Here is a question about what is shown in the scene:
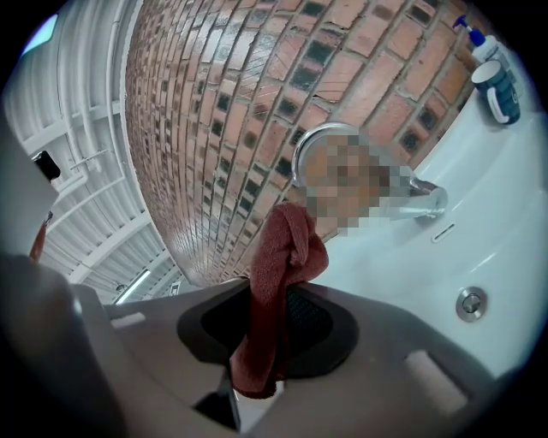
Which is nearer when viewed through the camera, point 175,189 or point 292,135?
point 292,135

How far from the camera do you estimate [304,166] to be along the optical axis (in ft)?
0.70

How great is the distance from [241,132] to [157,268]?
15.139ft

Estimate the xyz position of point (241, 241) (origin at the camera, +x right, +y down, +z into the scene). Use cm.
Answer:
(-15.6, 12.0, 61.8)

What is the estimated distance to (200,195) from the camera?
0.56 m

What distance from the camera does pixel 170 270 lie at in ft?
11.94

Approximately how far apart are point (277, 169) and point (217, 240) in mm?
613

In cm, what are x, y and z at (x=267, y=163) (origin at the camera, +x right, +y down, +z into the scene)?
(-1.7, -14.4, 33.3)

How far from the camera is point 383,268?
0.703ft

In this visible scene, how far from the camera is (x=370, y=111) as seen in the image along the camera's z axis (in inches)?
6.72

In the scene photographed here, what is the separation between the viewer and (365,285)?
237mm

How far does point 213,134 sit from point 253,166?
0.566ft

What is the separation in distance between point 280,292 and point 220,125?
432mm

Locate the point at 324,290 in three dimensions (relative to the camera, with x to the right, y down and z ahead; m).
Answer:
(0.034, 0.049, 0.077)

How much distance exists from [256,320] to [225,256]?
0.83 meters

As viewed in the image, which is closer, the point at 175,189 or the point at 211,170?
the point at 211,170

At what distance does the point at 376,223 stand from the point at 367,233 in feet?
0.10

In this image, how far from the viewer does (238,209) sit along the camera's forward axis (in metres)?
0.49

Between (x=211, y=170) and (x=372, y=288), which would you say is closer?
(x=372, y=288)

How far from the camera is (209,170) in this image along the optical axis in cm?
44.2

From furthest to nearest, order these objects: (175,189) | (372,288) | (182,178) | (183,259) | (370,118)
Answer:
(183,259) > (175,189) > (182,178) > (372,288) > (370,118)

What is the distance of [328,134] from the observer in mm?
173

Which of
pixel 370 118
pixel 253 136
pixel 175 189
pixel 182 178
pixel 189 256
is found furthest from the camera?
pixel 189 256
